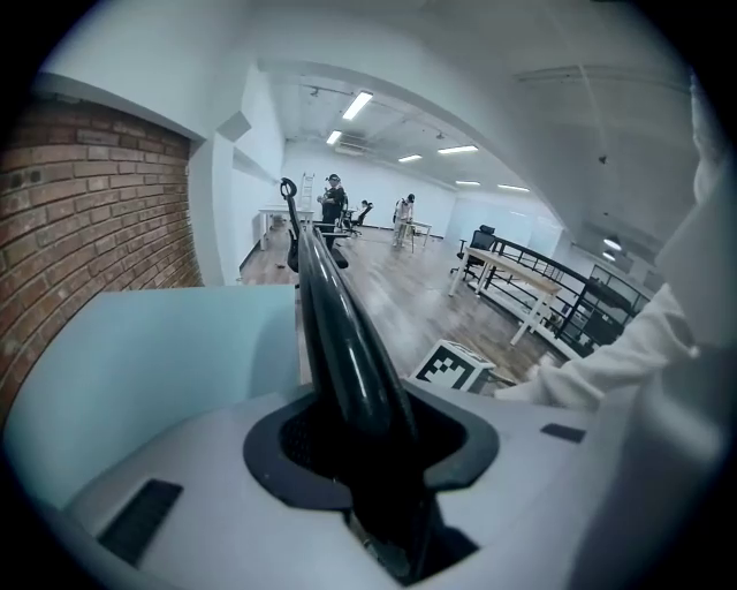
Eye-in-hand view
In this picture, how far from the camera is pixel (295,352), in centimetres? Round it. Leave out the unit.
34
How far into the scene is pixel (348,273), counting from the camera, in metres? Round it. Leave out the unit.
2.69
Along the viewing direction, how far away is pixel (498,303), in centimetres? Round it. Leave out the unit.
283
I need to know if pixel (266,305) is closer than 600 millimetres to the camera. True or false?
true
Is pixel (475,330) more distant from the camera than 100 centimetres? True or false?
true
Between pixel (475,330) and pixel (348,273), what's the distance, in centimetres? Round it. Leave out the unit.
197
